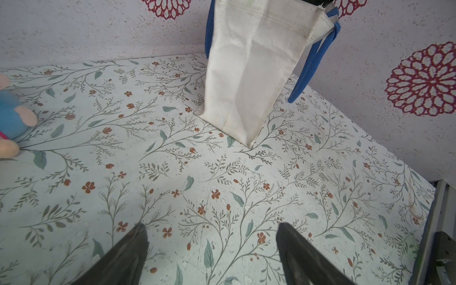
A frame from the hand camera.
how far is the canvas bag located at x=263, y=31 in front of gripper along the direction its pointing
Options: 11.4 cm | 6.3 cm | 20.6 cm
20.6 cm
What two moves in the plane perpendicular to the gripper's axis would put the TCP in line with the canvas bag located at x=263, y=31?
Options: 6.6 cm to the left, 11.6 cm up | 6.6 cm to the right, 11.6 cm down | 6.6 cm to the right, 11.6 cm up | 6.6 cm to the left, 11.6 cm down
6.6 cm to the right, 11.6 cm up
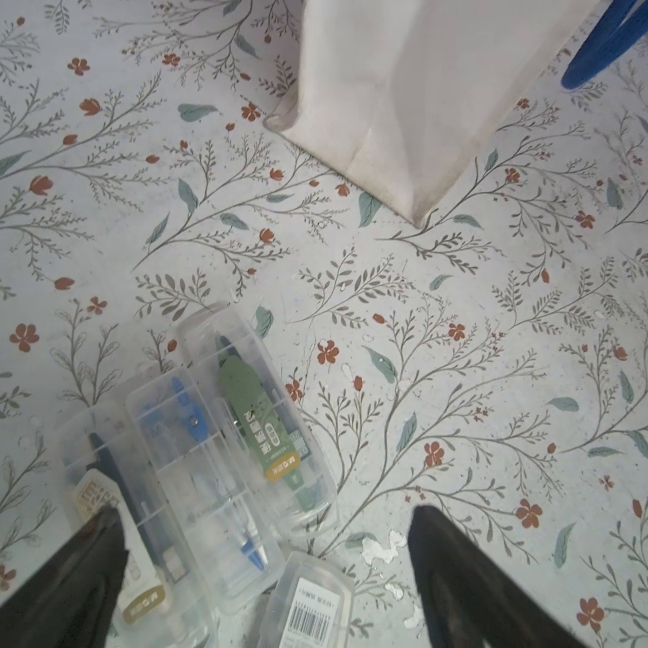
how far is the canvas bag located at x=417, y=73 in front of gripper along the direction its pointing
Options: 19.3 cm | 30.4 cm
19.3 cm
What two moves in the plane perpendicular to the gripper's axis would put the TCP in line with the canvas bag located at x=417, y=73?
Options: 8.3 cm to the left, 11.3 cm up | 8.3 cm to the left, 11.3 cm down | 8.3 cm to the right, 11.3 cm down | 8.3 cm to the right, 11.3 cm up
8.3 cm to the right, 11.3 cm up
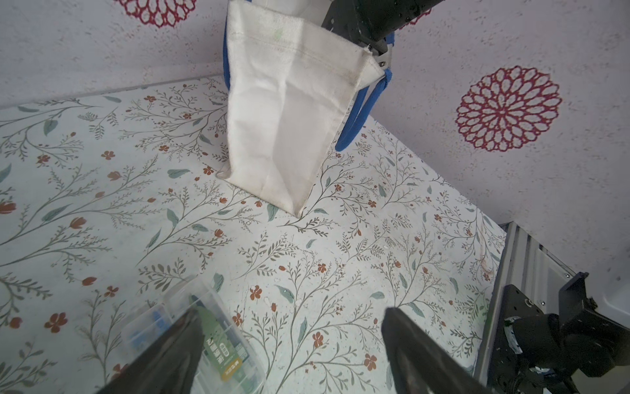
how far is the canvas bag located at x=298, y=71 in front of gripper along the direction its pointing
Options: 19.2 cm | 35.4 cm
19.2 cm
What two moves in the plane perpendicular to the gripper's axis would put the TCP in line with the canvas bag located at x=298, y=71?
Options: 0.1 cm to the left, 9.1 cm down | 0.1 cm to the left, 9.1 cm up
0.1 cm to the left, 9.1 cm up
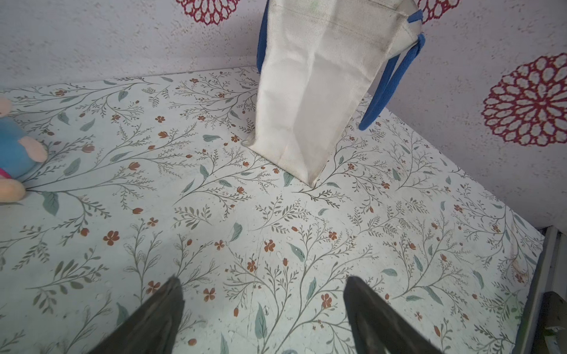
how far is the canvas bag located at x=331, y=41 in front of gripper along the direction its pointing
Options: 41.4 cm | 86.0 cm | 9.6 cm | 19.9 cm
19.9 cm
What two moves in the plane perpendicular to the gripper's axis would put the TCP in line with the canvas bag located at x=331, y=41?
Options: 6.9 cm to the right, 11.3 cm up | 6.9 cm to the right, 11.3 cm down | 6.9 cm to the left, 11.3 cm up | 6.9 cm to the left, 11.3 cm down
6.9 cm to the right, 11.3 cm up
